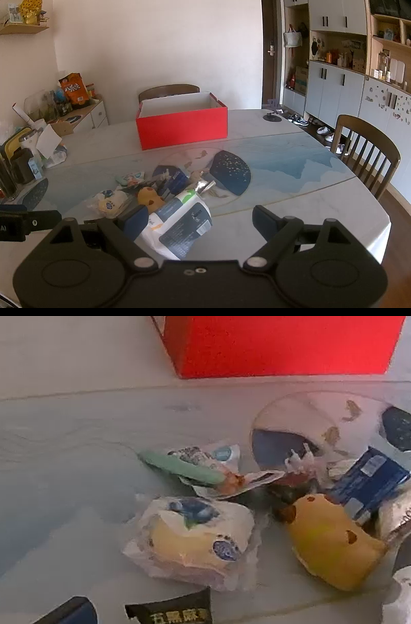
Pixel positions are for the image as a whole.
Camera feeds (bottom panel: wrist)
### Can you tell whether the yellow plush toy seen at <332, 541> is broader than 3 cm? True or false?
true

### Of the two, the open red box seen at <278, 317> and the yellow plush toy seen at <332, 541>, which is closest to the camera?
yellow plush toy

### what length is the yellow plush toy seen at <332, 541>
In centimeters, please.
7.6

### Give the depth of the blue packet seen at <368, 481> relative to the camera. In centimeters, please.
39.2

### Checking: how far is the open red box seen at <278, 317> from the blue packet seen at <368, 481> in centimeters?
23.4

